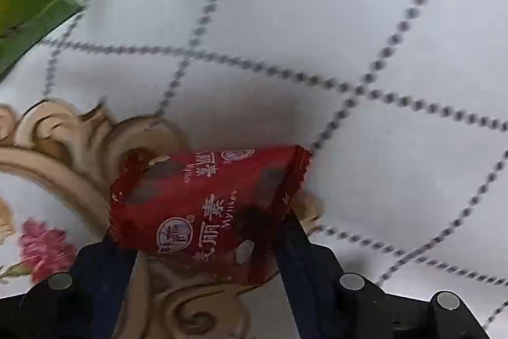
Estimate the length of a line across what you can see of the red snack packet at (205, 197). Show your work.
True size ≈ 3.8 cm
Endpoints: (189, 269), (216, 150)
Size in pixels = √((216 − 189)² + (269 − 150)²) = 122 px
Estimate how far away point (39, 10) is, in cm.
12.3
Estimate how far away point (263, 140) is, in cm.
11.7
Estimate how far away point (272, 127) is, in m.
0.12
